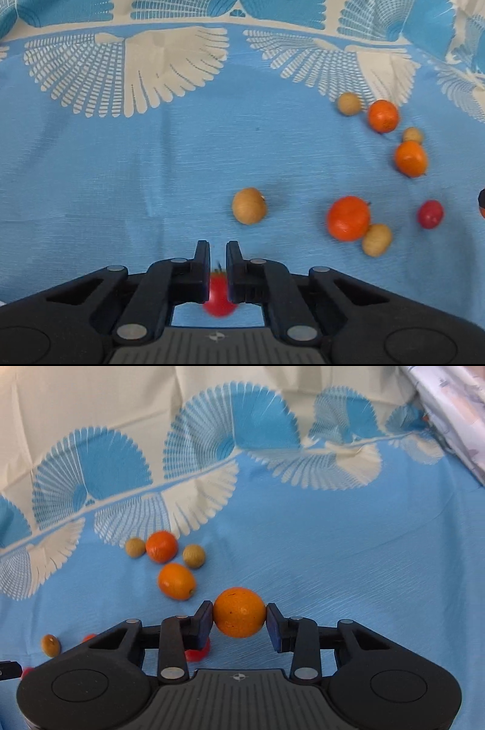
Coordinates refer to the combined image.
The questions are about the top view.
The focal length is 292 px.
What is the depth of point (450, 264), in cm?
21.4
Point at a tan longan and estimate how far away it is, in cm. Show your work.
Pixel: (249, 206)
Edge pixels: (243, 189), (254, 223)
Apparent size = sqrt((254 - 243)**2 + (223 - 189)**2) = 36 px
Physical size ~ 2.8 cm
Depth = focal length * physical size / apparent size = 292 * 2.8 / 36 = 22.7 cm
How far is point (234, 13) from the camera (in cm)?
34.5
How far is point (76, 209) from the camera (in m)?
0.218
